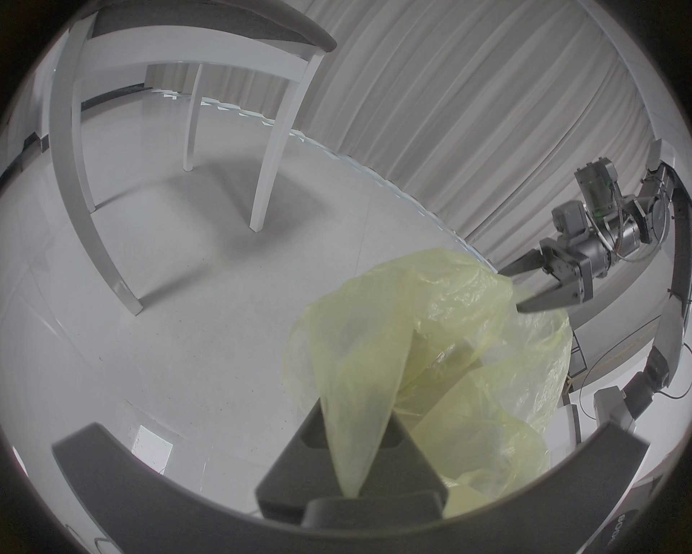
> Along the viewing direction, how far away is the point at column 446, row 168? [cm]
109.7cm.
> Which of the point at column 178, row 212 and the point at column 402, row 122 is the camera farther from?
The point at column 402, row 122.
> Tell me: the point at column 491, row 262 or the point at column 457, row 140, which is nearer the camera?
The point at column 457, row 140.
